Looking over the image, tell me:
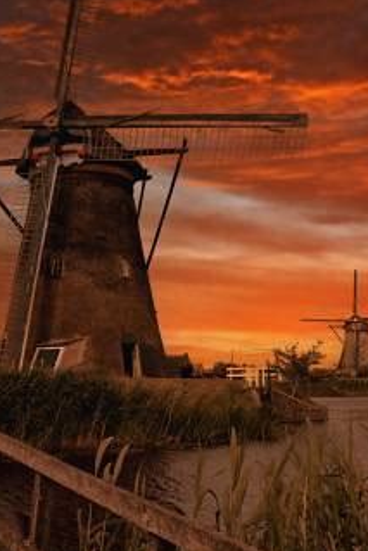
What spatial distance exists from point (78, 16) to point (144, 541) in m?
24.8

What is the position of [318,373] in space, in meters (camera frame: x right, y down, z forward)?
(9.98, 7.30, 58.49)

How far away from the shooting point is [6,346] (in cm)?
2251

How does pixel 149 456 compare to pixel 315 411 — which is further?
pixel 315 411

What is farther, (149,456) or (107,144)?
(107,144)

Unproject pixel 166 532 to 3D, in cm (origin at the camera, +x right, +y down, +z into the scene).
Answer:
(-7, 95, 292)

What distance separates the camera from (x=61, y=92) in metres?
25.9

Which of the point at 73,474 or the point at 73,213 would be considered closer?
the point at 73,474

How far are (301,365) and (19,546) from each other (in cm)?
3739

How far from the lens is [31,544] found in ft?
13.9

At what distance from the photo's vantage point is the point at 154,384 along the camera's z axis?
20.9m

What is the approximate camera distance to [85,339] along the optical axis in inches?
882

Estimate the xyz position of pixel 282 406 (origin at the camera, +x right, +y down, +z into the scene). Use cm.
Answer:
(375, 501, 3008)

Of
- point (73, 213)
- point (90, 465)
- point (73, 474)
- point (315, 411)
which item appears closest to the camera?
point (73, 474)

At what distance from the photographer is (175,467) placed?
53.1 feet

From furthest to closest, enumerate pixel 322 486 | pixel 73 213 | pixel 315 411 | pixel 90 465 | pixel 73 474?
pixel 315 411 → pixel 73 213 → pixel 90 465 → pixel 322 486 → pixel 73 474

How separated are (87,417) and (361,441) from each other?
35.7ft

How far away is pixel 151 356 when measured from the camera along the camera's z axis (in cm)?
2403

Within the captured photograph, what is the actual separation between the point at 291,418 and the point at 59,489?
16.7 meters

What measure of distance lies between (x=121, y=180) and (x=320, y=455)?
66.5ft

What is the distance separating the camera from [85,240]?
76.9ft

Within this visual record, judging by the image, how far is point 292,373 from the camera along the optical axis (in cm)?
3918

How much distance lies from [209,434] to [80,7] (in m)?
15.8
